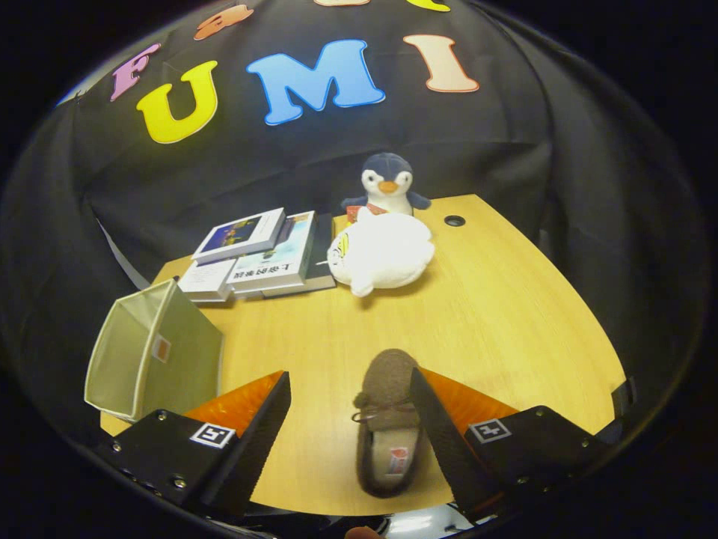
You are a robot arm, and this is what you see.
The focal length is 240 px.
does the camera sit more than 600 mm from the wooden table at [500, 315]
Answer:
Nope
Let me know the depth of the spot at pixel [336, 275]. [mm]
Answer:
Approx. 453 mm
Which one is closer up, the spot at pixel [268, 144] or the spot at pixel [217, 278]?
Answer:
The spot at pixel [217, 278]
